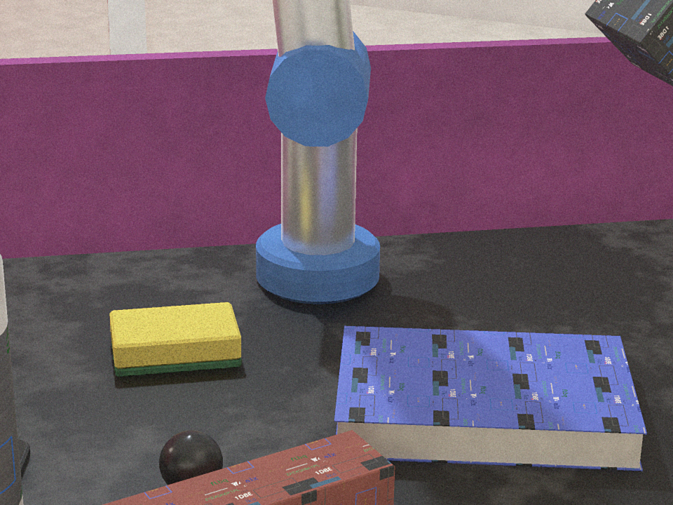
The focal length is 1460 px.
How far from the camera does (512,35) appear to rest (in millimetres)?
4362

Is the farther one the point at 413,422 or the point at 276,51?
the point at 276,51

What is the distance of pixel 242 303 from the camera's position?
1165mm

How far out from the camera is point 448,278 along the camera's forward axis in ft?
3.986

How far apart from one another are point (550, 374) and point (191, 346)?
0.842 feet

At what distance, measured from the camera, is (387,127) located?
4.723 ft

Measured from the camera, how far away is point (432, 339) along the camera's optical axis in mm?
1051

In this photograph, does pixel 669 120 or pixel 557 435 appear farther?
pixel 669 120

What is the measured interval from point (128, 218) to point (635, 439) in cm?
64.8

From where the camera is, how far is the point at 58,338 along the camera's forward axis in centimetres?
110.5

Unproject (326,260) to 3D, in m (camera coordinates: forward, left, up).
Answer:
(1.158, 0.008, -0.006)

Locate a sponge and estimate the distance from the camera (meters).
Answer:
(174,339), 1.051 meters

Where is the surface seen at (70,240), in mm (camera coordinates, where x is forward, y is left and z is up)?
(1427, 260, 12)

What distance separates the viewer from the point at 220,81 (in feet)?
4.560

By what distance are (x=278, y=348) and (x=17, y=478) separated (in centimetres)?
30.9

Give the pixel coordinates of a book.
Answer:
(490, 398)

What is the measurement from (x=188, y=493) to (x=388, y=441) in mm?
155

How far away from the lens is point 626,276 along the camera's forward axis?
1.223m

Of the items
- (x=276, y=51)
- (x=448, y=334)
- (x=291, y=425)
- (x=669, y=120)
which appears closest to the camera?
(x=291, y=425)
